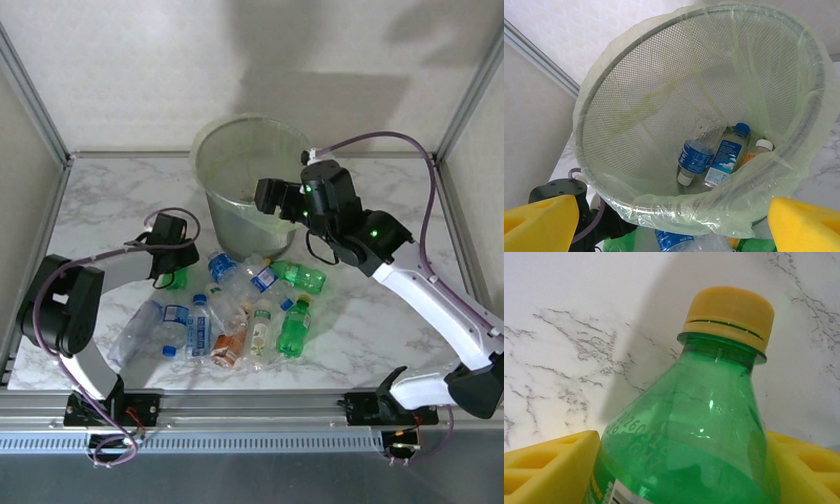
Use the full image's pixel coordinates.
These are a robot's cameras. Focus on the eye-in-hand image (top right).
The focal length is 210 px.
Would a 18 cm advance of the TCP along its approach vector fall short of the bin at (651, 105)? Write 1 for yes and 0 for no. 1
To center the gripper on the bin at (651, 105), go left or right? left
